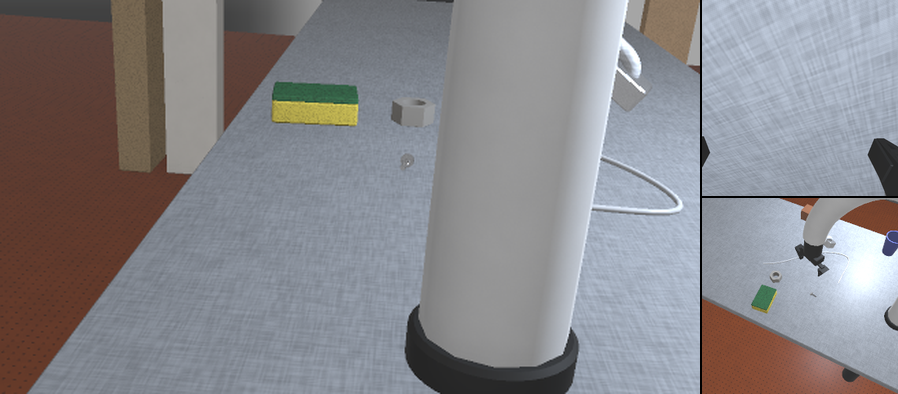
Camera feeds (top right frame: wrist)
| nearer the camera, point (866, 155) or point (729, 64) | point (729, 64) |
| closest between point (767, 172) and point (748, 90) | point (748, 90) |
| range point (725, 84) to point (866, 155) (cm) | 10.6 |
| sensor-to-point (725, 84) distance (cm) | 7.9 |
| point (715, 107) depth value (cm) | 8.7 |
